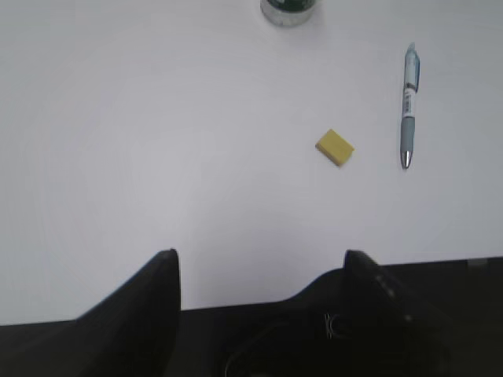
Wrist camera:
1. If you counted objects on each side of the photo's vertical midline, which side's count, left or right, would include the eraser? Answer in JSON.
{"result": "right"}
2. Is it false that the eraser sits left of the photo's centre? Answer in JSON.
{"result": "yes"}
